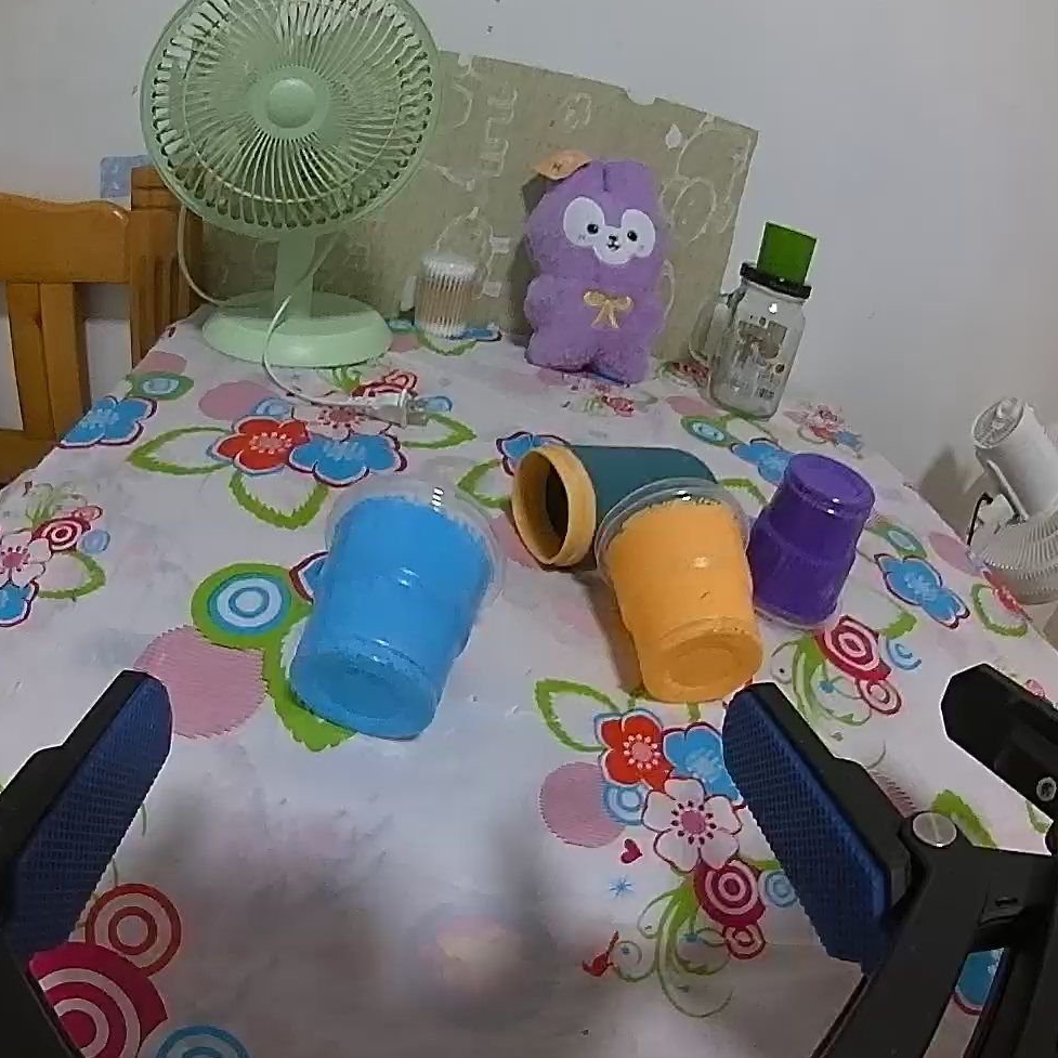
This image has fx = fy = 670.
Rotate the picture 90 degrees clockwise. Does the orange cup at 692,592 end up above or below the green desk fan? below
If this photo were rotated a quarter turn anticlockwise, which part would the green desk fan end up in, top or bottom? bottom
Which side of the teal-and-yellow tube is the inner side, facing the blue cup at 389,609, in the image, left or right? left
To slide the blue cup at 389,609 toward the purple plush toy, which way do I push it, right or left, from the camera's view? right
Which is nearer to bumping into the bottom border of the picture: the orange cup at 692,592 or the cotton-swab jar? the orange cup
